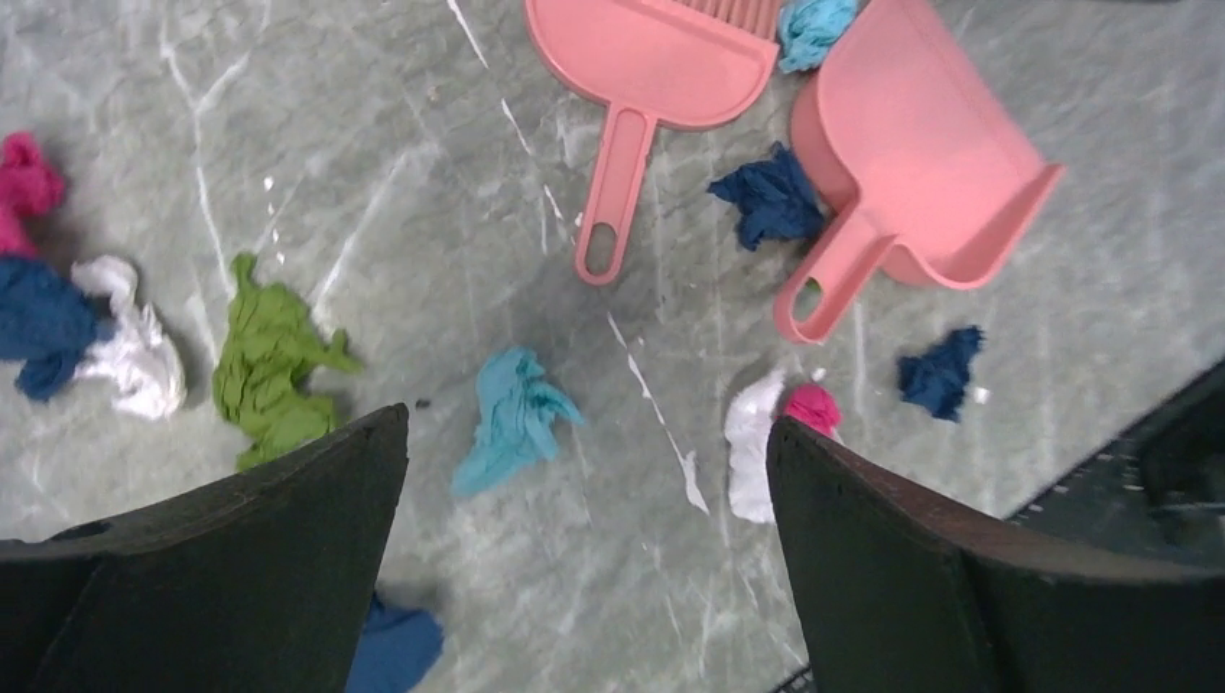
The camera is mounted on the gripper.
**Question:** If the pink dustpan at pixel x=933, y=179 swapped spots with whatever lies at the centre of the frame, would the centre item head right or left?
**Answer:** right

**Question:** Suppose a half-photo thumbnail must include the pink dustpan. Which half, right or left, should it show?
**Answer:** right

